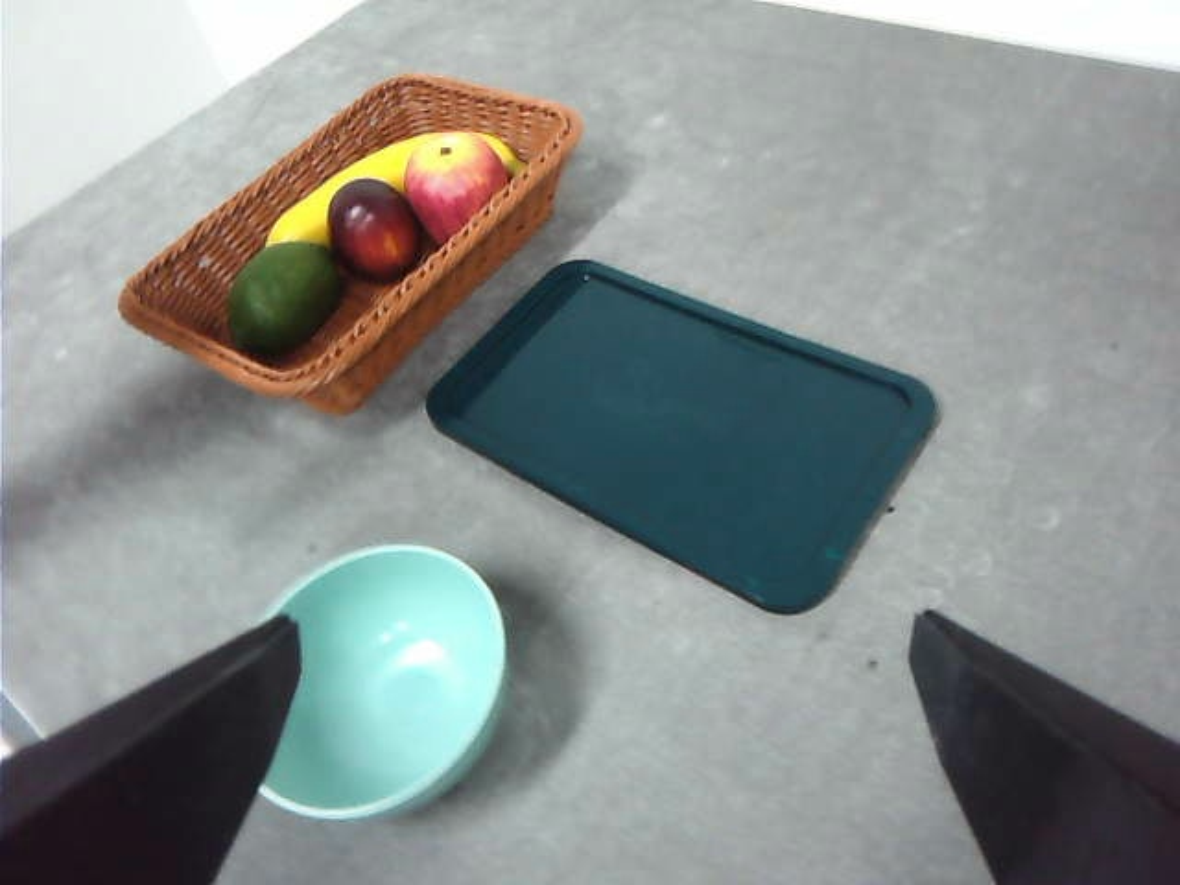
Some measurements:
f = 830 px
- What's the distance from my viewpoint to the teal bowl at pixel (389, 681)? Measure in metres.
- 0.401 m
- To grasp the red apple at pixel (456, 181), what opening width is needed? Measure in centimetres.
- 6.5 cm
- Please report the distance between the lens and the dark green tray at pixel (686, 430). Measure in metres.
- 0.471 m
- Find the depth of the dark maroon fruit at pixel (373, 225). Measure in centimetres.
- 53.3 cm
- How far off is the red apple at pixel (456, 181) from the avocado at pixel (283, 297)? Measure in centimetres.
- 13.0 cm
